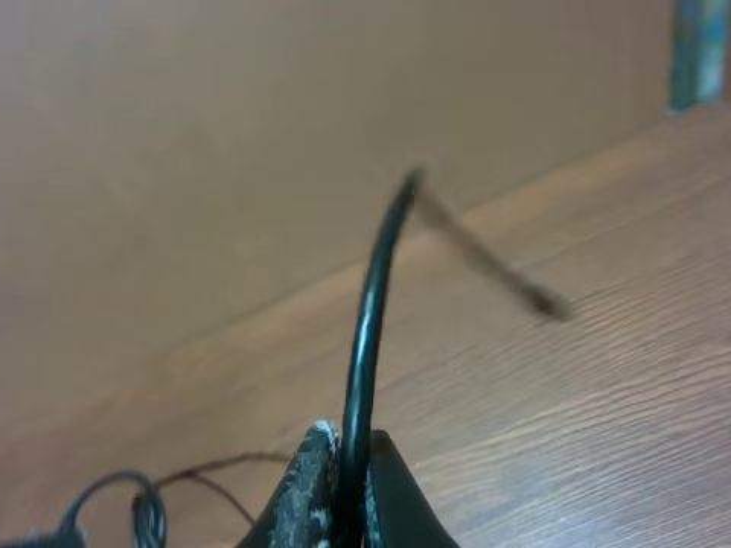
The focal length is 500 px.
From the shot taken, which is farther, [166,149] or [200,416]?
[200,416]

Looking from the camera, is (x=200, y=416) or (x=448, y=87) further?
(x=200, y=416)

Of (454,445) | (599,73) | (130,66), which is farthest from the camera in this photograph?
(599,73)

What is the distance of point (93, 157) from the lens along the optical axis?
2.113ft

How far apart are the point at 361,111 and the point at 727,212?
476 mm

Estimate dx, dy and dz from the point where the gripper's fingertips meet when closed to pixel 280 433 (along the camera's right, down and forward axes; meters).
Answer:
(-0.112, 0.179, 0.568)

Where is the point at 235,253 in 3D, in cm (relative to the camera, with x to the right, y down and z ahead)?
(-20.5, -3.2, 77.6)

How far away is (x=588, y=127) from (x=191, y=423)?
0.76 m

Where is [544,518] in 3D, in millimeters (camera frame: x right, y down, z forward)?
(169, 231, 466)

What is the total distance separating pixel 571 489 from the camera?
472mm

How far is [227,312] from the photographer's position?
2.770 ft

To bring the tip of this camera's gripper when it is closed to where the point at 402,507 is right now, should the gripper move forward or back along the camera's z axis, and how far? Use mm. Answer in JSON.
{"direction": "back", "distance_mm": 31}

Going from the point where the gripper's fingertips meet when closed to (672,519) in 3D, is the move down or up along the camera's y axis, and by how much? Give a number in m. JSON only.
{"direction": "down", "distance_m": 0.178}

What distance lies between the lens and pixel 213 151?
671mm

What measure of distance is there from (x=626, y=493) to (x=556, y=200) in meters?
0.42

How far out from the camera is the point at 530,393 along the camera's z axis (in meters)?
0.55

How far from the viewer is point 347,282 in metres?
0.81

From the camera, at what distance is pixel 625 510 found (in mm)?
443

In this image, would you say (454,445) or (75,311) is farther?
(75,311)

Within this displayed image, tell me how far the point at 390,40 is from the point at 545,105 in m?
0.26

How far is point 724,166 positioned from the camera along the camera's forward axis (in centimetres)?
64.6

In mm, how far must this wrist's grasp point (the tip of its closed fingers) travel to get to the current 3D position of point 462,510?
467

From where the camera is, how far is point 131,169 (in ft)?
2.18

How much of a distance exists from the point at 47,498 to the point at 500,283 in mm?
770

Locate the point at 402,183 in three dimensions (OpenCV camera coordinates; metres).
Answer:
(0.057, -0.139, 0.760)

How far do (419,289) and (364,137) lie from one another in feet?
0.77

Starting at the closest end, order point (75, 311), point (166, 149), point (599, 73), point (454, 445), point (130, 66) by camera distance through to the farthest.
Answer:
point (454, 445)
point (130, 66)
point (166, 149)
point (599, 73)
point (75, 311)
